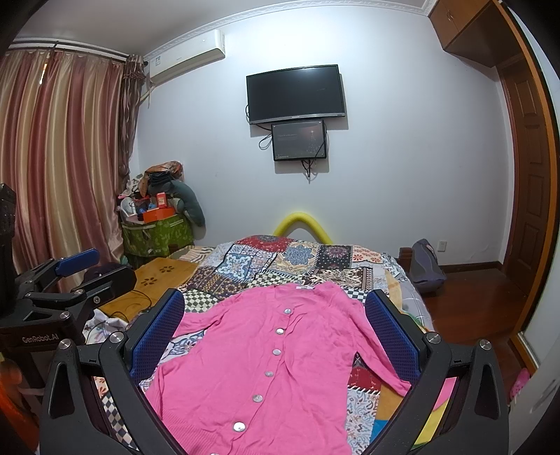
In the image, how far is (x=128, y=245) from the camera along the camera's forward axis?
5.455 feet

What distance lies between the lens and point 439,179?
1.301 metres

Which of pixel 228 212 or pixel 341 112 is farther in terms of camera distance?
pixel 228 212

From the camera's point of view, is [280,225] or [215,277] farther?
[280,225]

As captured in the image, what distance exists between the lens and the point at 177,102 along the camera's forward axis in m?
1.657

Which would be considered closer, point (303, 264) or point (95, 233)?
point (303, 264)

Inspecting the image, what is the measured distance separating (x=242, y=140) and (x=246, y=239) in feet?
3.232

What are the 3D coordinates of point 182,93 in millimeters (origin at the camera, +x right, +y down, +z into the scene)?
(-865, -1326, 1617)

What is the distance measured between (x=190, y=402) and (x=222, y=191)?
5.595ft

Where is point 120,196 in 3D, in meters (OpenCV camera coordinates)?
(-1.433, -0.336, 1.643)

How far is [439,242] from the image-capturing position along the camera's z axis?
143.5cm

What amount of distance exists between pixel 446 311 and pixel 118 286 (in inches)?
65.43

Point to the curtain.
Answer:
(60,158)

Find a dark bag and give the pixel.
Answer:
(425, 266)

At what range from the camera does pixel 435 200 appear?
1.359 meters

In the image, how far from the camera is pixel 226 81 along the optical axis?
1.498 metres

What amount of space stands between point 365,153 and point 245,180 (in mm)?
971

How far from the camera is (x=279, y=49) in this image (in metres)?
1.307

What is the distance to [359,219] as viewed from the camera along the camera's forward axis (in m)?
1.571
